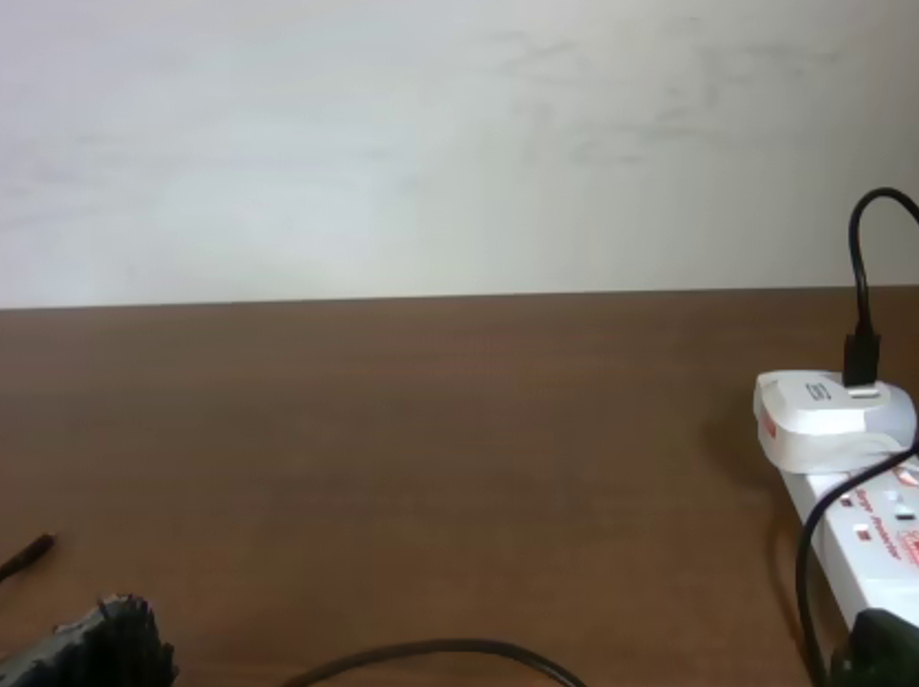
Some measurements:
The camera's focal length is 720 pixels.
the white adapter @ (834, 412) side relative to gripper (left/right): right
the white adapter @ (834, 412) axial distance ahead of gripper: 233 mm
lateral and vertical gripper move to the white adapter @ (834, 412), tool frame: 155 mm to the right, 87 mm down
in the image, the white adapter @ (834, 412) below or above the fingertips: above
